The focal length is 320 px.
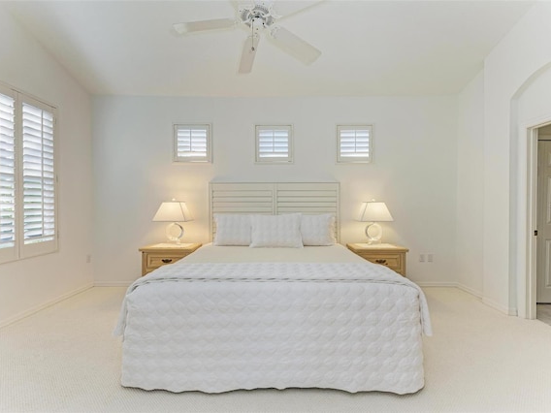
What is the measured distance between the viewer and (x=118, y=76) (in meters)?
4.17

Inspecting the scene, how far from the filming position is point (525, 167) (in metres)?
3.44

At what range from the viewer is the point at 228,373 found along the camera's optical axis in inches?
81.1

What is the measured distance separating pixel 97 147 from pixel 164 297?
341 centimetres

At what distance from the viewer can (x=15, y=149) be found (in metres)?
3.29

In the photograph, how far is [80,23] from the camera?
3.40 m

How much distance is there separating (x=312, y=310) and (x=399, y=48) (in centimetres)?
323

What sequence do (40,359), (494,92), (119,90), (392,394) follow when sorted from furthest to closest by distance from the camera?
(119,90), (494,92), (40,359), (392,394)

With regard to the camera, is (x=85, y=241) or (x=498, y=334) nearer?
(x=498, y=334)

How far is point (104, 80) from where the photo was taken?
14.0 ft

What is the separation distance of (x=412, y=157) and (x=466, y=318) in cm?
224

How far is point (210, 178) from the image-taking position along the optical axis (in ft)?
15.2

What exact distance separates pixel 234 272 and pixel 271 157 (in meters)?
2.61

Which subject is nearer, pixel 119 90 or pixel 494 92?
pixel 494 92

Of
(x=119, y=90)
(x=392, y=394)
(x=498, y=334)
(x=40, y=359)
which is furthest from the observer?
(x=119, y=90)

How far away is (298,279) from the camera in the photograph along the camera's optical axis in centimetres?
221

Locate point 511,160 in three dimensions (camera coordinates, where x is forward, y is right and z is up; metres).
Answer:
(3.55, 2.56, 0.50)

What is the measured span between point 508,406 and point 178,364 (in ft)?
6.66

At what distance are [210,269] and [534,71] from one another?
11.9ft

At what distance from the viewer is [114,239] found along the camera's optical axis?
4615 millimetres

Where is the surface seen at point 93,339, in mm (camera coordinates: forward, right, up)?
(2864, -1615, -1184)

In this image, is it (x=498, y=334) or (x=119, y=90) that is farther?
(x=119, y=90)

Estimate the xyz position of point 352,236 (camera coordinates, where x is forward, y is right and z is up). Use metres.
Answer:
(4.64, 1.10, -0.42)
